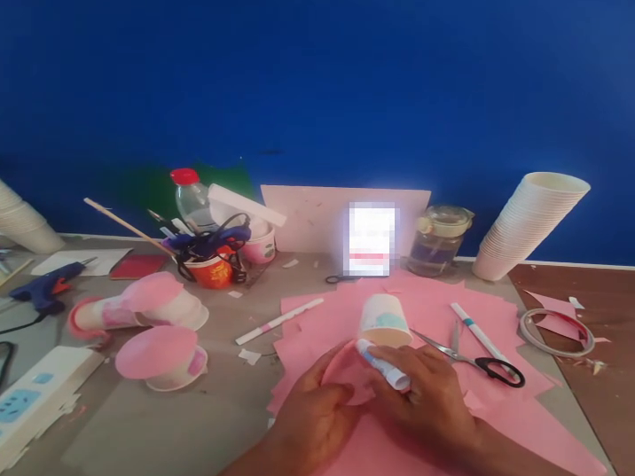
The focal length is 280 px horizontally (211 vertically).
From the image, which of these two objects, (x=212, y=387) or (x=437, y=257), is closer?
(x=212, y=387)

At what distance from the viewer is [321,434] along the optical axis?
0.236 metres

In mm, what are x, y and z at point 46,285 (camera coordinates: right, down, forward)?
(-441, 105, 501)

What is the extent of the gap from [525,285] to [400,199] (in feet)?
0.949

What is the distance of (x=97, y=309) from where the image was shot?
399mm

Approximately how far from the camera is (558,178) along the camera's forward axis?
0.317m

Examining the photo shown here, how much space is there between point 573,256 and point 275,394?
1.276 m

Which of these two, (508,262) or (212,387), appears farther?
(508,262)

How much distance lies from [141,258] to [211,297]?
20.3cm

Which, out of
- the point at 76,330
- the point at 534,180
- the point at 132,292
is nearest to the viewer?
the point at 534,180

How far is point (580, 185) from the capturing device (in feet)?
1.015

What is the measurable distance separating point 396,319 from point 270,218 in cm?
27.4

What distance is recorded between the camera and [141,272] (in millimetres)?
532

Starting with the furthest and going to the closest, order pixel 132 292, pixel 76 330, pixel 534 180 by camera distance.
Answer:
pixel 76 330, pixel 132 292, pixel 534 180

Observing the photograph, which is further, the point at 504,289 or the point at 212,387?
the point at 504,289

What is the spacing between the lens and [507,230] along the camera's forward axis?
37.2 cm

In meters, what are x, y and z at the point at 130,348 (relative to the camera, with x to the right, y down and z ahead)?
(-0.201, 0.158, 0.321)

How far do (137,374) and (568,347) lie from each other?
1.690 feet

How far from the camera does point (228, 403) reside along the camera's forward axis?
1.046 feet

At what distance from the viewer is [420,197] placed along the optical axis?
40.9cm

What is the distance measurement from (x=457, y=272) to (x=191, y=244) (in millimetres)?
437

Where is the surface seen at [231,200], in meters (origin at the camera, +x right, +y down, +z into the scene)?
(-0.125, -0.074, 0.428)

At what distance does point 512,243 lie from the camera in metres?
0.376
